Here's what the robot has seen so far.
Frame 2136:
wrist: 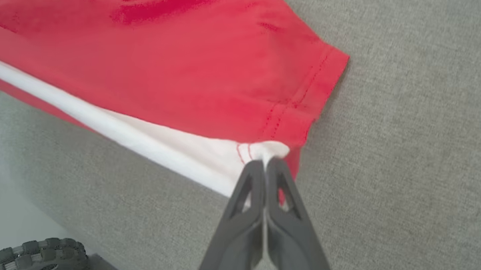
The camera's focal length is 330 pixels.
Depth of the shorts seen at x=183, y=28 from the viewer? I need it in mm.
258 millimetres.
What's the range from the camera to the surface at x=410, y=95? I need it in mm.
I'd say 193 millimetres.
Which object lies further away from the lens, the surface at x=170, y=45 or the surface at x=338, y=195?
The surface at x=170, y=45 is the farther one.
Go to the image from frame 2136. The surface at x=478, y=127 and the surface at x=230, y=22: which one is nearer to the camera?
That's the surface at x=478, y=127.
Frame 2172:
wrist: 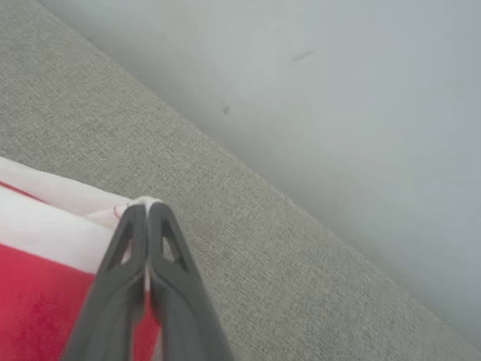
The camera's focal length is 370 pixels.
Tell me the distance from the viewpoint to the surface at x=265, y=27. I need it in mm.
Around 305 millimetres.
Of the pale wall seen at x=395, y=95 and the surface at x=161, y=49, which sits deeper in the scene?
The more distant is the surface at x=161, y=49.
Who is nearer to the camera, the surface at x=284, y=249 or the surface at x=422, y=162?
The surface at x=284, y=249 is the nearer one.
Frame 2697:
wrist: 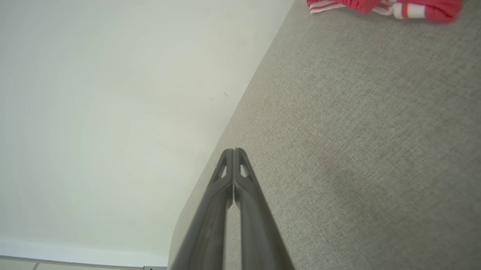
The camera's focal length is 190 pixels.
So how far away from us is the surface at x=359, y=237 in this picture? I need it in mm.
About 132 millimetres from the camera.
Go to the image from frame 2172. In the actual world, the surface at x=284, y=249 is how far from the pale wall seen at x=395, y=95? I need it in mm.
Roughly 154 millimetres in a straight line.
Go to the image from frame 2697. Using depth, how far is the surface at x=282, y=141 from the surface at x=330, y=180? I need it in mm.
My estimate is 91 millimetres.
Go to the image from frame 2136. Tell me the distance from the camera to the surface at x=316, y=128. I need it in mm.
I'd say 208 millimetres.
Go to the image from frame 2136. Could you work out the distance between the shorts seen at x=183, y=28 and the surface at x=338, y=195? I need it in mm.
About 169 millimetres, straight-line.
